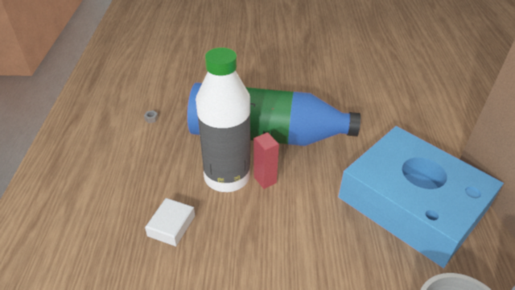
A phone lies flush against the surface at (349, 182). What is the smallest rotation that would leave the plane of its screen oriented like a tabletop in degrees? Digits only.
90
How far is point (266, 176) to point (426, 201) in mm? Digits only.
172
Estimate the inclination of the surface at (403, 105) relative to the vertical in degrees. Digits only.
90
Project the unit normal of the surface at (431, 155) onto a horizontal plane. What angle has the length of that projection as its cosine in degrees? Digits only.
89
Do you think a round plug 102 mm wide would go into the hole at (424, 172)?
No
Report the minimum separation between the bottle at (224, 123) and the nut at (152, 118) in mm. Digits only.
113
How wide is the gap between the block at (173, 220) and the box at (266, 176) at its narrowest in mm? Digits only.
86
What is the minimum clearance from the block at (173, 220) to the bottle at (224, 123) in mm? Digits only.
44
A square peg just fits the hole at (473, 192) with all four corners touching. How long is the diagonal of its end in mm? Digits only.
16
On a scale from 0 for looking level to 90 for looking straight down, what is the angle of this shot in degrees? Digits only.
43
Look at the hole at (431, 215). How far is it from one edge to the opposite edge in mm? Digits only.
13
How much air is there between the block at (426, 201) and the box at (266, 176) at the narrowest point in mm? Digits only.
74
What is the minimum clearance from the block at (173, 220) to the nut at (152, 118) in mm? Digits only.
152
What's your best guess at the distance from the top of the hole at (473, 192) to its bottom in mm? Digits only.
4
